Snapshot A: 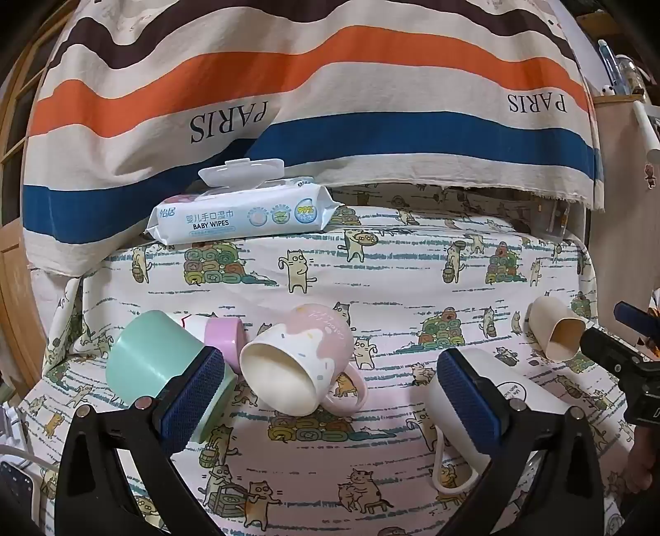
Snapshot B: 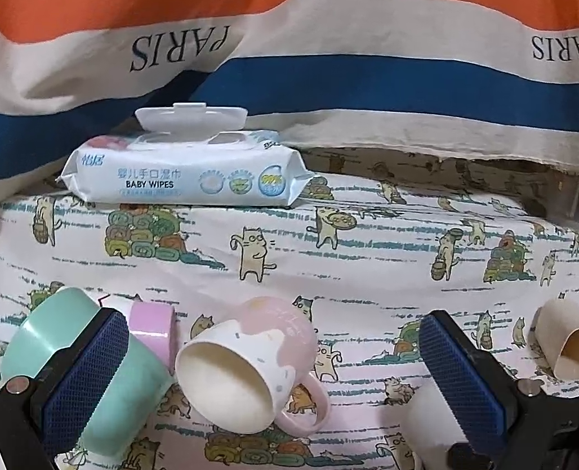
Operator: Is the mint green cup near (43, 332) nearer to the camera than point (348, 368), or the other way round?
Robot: the mint green cup near (43, 332)
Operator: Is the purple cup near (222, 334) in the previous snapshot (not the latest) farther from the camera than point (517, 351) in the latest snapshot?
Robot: no
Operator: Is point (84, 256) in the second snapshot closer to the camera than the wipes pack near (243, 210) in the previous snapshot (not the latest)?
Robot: no
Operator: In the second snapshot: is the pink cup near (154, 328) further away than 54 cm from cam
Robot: no
